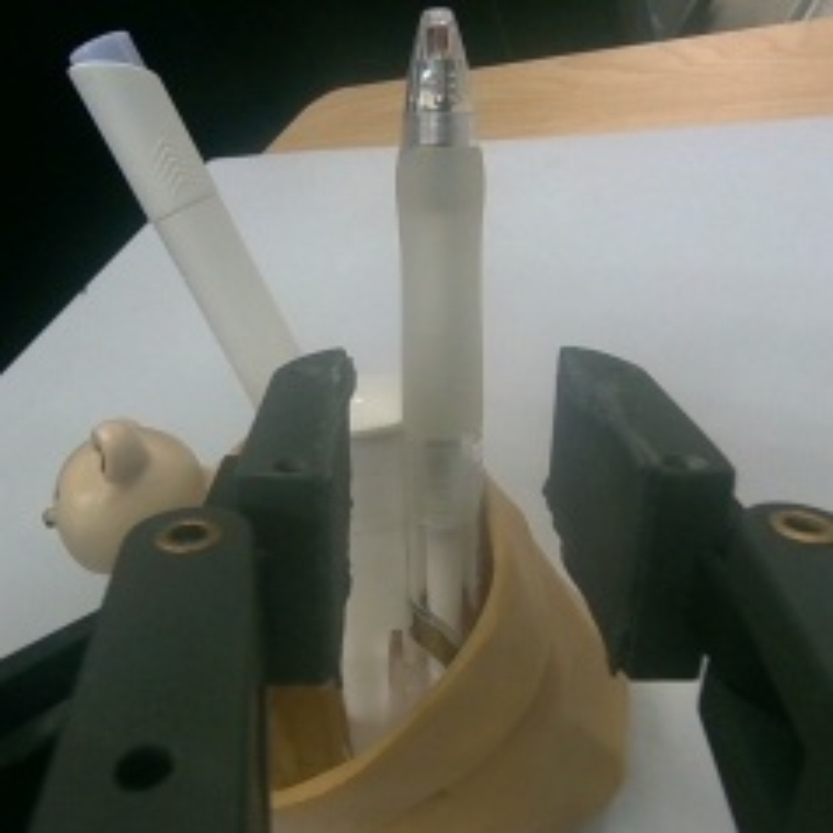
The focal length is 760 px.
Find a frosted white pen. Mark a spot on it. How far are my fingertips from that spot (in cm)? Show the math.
Where the fingertips would meet: at (457, 478), depth ≈ 11.2 cm
Frosted white pen: at (124, 92), depth ≈ 11.8 cm
Ahead = object depth − fingertip depth = 11.8 − 11.2 = 0.6 cm
Right of the fingertips ≈ -5.1 cm
Down from the fingertips ≈ -6.0 cm
Straight-line distance = √(ahead² + right² + down²) = √(0.6² + (-5.1)² + (-6.0)²) = 7.9 cm
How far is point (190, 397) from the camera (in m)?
0.323
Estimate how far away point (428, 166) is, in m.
0.090
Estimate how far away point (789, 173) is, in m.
0.241
